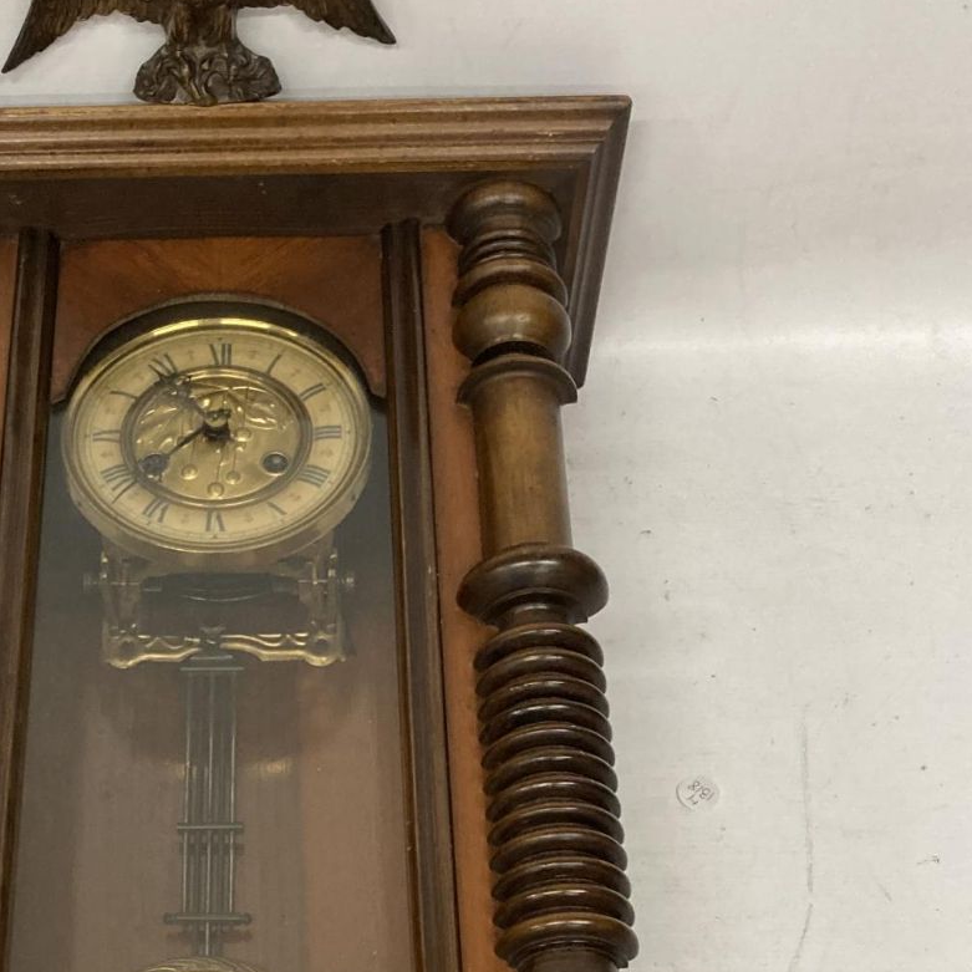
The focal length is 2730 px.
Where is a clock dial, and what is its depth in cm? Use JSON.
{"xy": [218, 441], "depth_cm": 140.4}
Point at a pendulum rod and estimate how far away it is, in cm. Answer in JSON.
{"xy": [209, 803], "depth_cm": 130.3}
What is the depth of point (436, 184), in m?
1.455
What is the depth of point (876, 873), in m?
1.460
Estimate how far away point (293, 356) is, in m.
1.434
